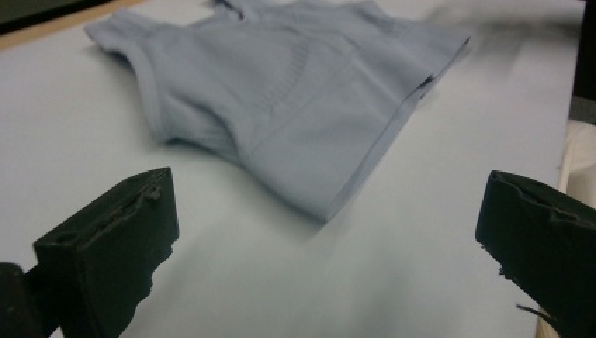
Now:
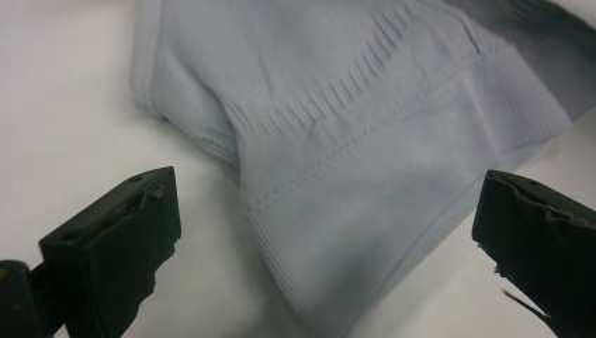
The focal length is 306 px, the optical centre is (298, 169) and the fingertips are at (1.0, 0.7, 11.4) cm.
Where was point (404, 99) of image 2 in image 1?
[323, 82]
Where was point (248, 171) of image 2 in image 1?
[239, 139]
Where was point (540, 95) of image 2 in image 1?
[406, 60]
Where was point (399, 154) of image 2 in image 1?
[332, 112]
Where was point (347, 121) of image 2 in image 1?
[292, 102]
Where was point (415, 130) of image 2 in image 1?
[336, 97]
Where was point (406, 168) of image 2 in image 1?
[339, 119]
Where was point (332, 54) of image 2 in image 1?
[269, 70]
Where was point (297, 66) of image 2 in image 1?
[250, 83]
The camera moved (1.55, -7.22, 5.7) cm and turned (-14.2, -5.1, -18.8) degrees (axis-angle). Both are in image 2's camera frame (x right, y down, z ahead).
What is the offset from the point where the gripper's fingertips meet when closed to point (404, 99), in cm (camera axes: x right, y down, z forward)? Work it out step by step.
In image 1: (323, 82)
Lens distortion: small
Corrected for the turn = (323, 82) rotated by (14.2, 5.1, 18.8) degrees = (398, 11)
Shift in y = 11 - 99 = -88 px
Pixels from centre = 11 - 169 = -158 px
Depth = (focal length · move down - pixels from centre · move ahead) / shift = (306 · (-7.22) - (-158) · 5.7) / (-88) = (-2209.32 - (-900.6)) / (-88) = -1308.72 / (-88) = 14.9 cm
Right of the camera = (x - centre x) · depth / focal length = (404 - 298) · 14.9 / 306 = 5.2 cm
Down from the camera = (y - centre y) · depth / focal length = (99 - 169) · 14.9 / 306 = -3.4 cm
Offset = (right, down, depth) - fingertips = (5.2, -3.4, 14.9) - (1.0, 0.7, 11.4) = (4.2, -4.1, 3.5) cm
Is that point where the fingertips would close? no
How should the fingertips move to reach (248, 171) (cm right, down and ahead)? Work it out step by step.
In image 1: (239, 139)
Lens distortion: small
Corrected for the turn = (239, 139) rotated by (14.2, 5.1, 18.8) degrees = (290, 47)
Shift in y = 47 - 171 = -124 px
Pixels from centre = 47 - 169 = -122 px
Depth = (focal length · move down - pixels from centre · move ahead) / shift = (306 · (-7.22) - (-122) · 5.7) / (-124) = (-2209.32 - (-695.4)) / (-124) = -1513.92 / (-124) = 12.2 cm
Right of the camera = (x - centre x) · depth / focal length = (248 - 298) · 12.2 / 306 = -2.0 cm
Down from the camera = (y - centre y) · depth / focal length = (171 - 169) · 12.2 / 306 = 0.1 cm
Offset = (right, down, depth) - fingertips = (-2.0, 0.1, 12.2) - (1.0, 0.7, 11.4) = (-3.0, -0.6, 0.8) cm
Is that point where the fingertips would close? maybe
